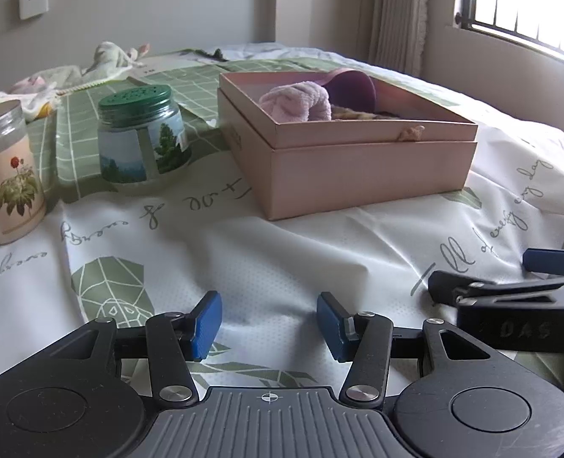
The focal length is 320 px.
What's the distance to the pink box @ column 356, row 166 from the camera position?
around 21.7cm
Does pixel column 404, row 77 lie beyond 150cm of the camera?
no
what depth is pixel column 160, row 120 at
around 22.8cm
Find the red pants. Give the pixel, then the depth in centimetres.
This photo doesn't show any red pants.
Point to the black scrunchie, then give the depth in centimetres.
I can't tell, because I don't see any black scrunchie.
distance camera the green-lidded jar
around 22.4cm
